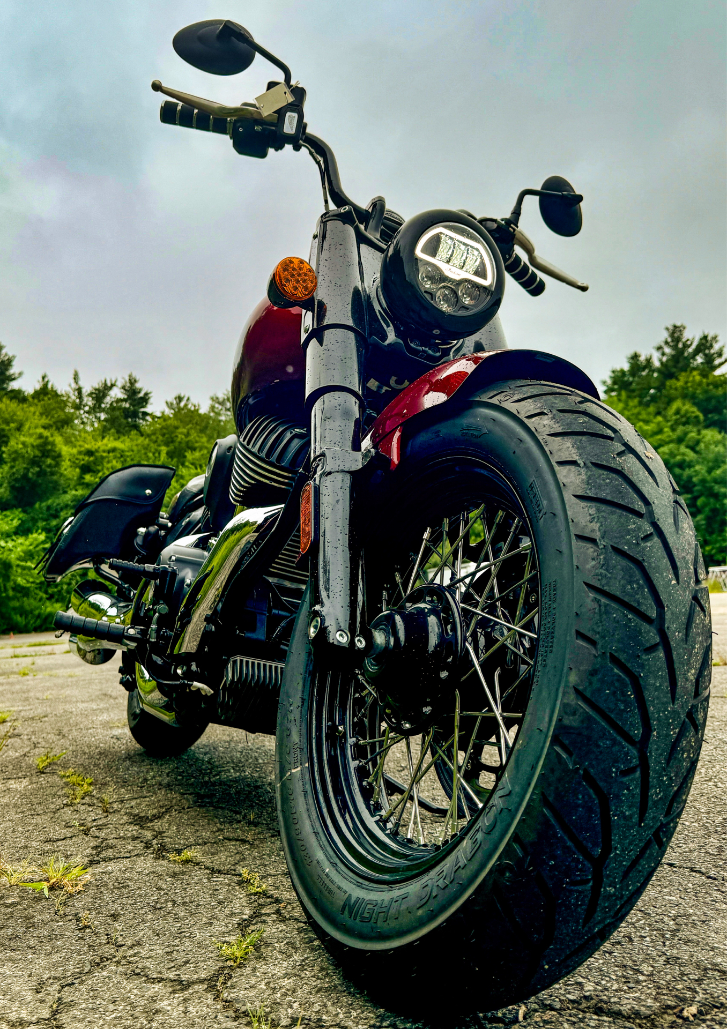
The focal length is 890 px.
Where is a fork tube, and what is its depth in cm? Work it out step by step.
Position in the image: (335, 414)
Opposite edges: (335, 642), (338, 210)
Apparent size = √((338 − 335)² + (642 − 210)²) = 432 px
Physical size ≈ 57.8 cm
Distance from the camera = focal length × physical size / apparent size = 890 × 57.8 / 432 = 119.1 cm
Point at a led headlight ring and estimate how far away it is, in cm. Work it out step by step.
Position in the image: (442, 275)
Opposite edges: (422, 213), (462, 336)
Apparent size = √((462 − 422)² + (336 − 213)²) = 129 px
Physical size ≈ 17.5 cm
Distance from the camera = focal length × physical size / apparent size = 890 × 17.5 / 129 = 120.7 cm
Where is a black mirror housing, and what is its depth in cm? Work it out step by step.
Position in the image: (214, 47)
Opposite edges: (173, 39), (254, 54)
Apparent size = √((254 − 173)² + (54 − 39)²) = 82 px
Physical size ≈ 11.9 cm
Distance from the camera = focal length × physical size / apparent size = 890 × 11.9 / 82 = 129.2 cm
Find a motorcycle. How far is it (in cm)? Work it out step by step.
Position in the image: (412, 590)
Opposite edges: (239, 28), (527, 993)
Apparent size = √((527 − 239)² + (993 − 28)²) = 1007 px
Physical size ≈ 122.8 cm
Distance from the camera = focal length × physical size / apparent size = 890 × 122.8 / 1007 = 108.5 cm
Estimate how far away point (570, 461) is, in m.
0.871
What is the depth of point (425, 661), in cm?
99.0
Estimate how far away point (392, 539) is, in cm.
119.9
